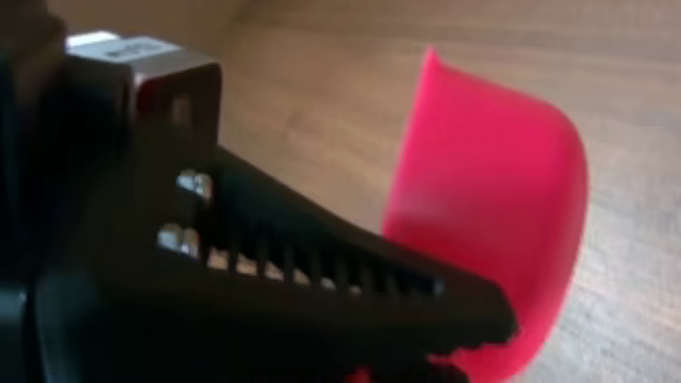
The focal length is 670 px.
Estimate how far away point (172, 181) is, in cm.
11.2
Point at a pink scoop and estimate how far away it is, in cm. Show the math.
Location: (489, 197)
Edges: (390, 201), (577, 249)
Size in the image = sqrt((577 - 390)**2 + (249 - 201)**2) = 193 px
True size ~ 4.5 cm
Depth = focal length * true size / size in the image = 670 * 4.5 / 193 = 15.6 cm
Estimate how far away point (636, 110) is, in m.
0.365
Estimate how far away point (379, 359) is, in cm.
11.1
